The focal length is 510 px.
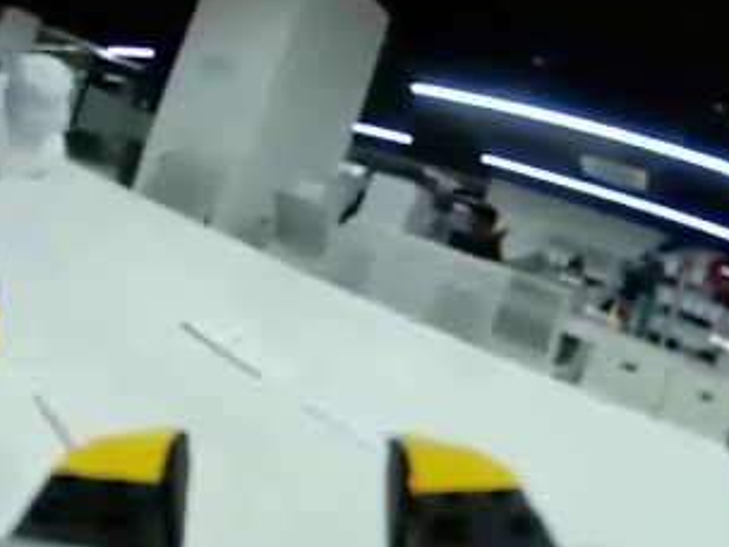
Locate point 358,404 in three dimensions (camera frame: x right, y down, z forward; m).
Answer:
(-0.003, 0.127, 0.479)

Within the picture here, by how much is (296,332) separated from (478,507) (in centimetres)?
55.7

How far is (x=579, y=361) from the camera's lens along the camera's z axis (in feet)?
6.465

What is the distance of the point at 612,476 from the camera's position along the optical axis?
46.4 cm

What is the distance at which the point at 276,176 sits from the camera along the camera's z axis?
3.294m

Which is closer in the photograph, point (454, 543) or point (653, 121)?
point (454, 543)

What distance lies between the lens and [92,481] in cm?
8.2

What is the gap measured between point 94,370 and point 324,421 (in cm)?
19.3

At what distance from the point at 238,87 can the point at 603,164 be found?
131.88 inches

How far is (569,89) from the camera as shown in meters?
4.109

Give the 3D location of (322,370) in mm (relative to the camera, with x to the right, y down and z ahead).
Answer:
(-43, 105, 532)

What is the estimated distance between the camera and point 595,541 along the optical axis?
1.093ft

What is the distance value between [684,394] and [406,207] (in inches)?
72.53

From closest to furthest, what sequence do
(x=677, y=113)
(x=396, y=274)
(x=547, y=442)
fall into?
(x=547, y=442), (x=396, y=274), (x=677, y=113)

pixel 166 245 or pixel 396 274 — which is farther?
pixel 396 274

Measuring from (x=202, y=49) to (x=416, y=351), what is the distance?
3205mm

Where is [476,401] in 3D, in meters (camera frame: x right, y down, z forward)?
(0.138, 0.157, 0.591)

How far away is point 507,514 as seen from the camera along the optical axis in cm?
7.8

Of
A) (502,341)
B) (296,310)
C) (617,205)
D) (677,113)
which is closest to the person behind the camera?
(296,310)

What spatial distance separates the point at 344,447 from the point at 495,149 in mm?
4548

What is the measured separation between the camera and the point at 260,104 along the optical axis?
117.87 inches

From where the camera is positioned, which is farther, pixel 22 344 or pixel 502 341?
pixel 502 341

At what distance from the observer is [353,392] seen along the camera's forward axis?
1.656 feet
